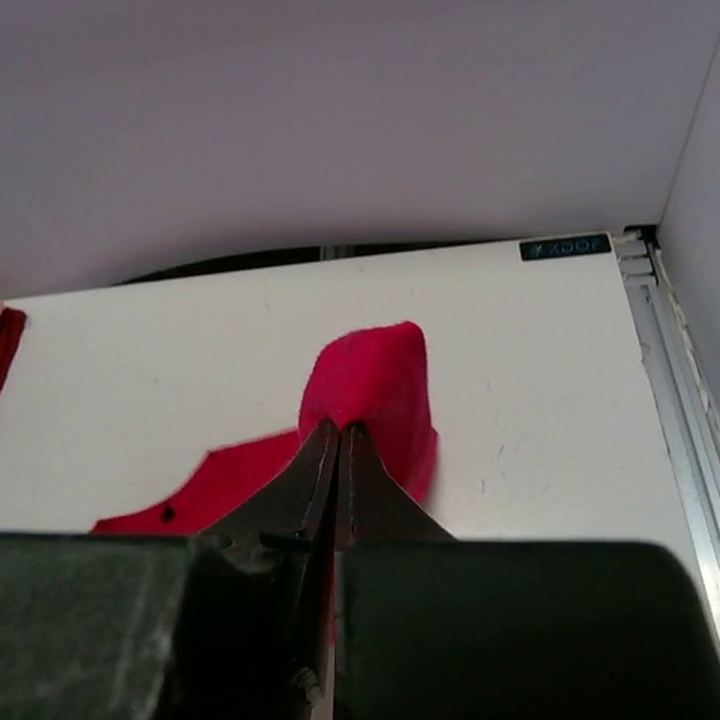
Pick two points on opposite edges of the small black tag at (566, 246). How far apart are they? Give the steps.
True size: about 10.9 cm
Edge pixels: (521, 251), (609, 243)
Apparent size = sqrt((609 - 521)^2 + (251 - 243)^2) = 88 px
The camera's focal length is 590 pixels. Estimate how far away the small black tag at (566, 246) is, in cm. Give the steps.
Depth = focal length * true size / apparent size = 590 * 10.9 / 88 = 73.1 cm
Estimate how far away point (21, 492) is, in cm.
71.3
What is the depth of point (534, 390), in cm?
65.5
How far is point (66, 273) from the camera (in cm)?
87.9
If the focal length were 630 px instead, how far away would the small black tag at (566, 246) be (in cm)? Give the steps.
Depth = focal length * true size / apparent size = 630 * 10.9 / 88 = 78.0 cm
